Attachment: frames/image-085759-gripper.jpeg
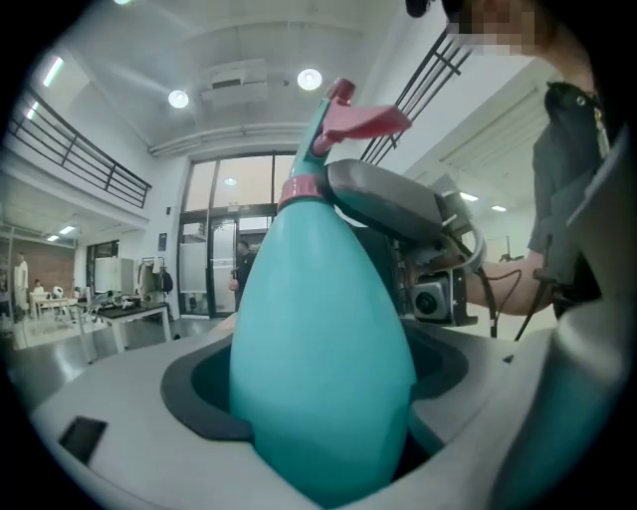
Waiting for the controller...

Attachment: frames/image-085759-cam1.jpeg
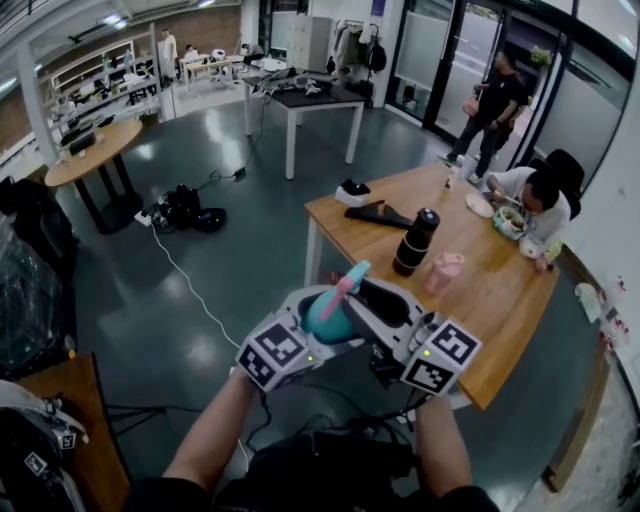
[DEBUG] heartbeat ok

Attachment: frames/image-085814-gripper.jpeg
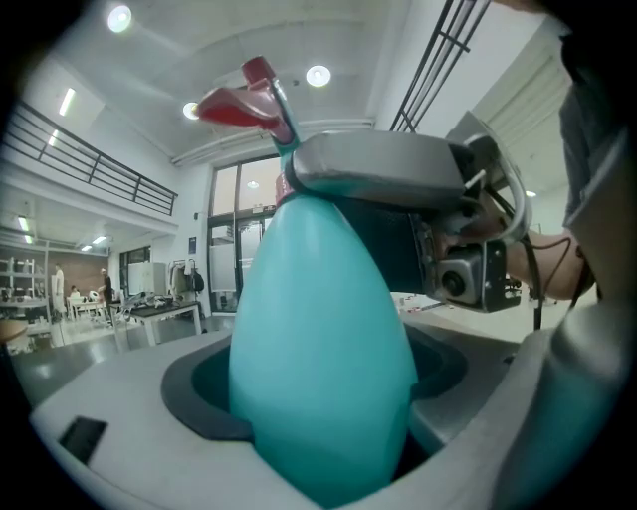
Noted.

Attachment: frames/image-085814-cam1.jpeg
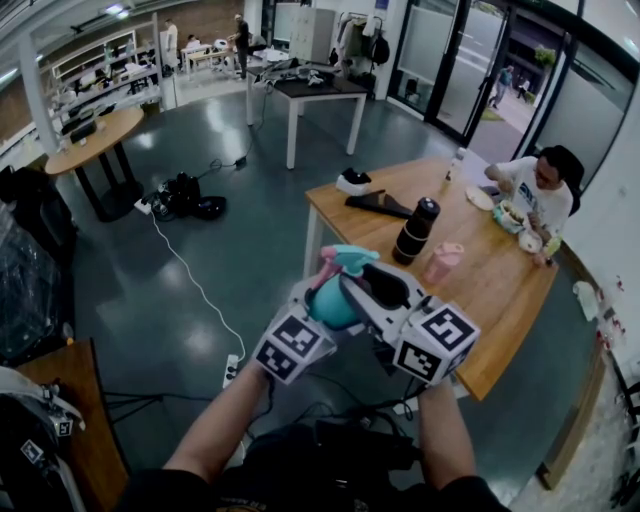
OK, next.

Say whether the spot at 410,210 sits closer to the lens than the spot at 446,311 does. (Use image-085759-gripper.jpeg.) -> Yes.
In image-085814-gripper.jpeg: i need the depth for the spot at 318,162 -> 5.7 cm or so.
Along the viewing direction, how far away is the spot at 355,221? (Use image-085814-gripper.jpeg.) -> It's about 9.8 cm away.
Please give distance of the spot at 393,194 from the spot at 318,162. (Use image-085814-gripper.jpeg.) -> Close to 3.4 cm.
